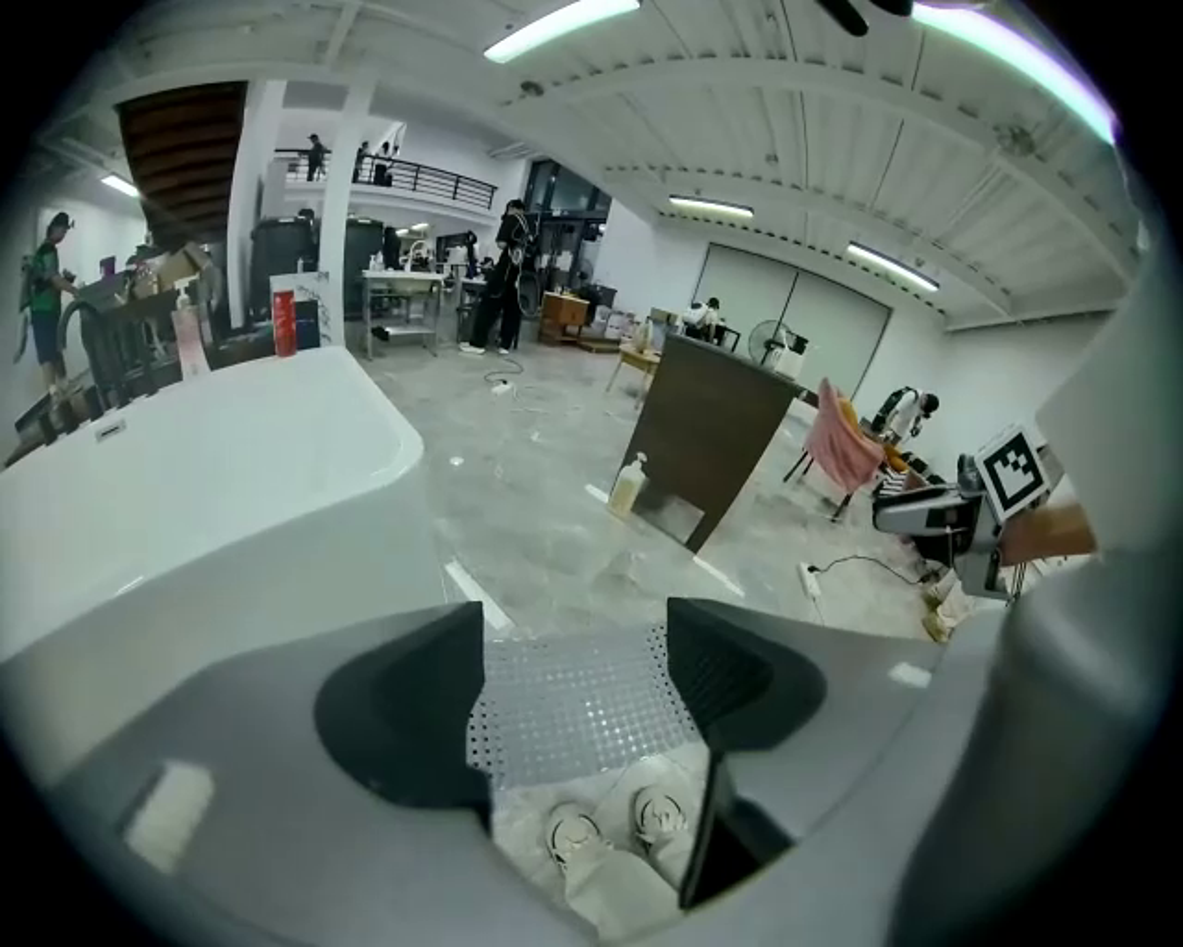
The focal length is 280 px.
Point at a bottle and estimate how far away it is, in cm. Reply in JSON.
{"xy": [631, 478], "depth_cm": 109.3}
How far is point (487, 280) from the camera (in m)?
2.543
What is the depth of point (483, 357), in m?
2.779
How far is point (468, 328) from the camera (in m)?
3.013
